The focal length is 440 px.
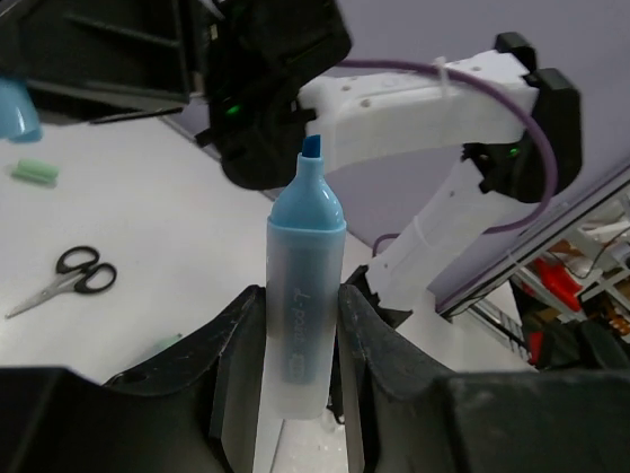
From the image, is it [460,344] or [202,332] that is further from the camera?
[460,344]

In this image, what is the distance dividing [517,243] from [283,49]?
719 millimetres

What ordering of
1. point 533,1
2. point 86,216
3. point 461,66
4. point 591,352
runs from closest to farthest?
point 461,66 < point 86,216 < point 533,1 < point 591,352

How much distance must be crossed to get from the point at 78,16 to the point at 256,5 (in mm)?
127

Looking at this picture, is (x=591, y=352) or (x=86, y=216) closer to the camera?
(x=86, y=216)

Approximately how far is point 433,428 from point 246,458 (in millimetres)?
85

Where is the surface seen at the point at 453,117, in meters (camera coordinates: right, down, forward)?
(0.107, -0.091, 0.339)

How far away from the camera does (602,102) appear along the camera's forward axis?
67.4 cm

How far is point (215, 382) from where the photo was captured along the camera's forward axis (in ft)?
0.261

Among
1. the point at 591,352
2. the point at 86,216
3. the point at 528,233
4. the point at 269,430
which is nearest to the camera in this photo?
the point at 269,430

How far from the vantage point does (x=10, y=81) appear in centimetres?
12.5

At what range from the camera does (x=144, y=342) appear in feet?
1.538

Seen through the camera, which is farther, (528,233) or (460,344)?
(460,344)

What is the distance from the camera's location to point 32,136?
0.436ft

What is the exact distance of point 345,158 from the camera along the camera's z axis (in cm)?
33.7

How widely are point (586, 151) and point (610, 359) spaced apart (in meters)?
1.569

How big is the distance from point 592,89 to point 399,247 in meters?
0.437

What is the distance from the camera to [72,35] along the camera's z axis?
5.64 inches

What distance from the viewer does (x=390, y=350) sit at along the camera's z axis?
0.087m

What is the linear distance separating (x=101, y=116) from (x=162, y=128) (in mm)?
568

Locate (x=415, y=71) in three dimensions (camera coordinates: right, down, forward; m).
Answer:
(0.078, -0.128, 0.345)

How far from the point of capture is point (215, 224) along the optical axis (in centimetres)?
66.3

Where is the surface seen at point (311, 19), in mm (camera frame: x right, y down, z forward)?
(-2, -124, 255)
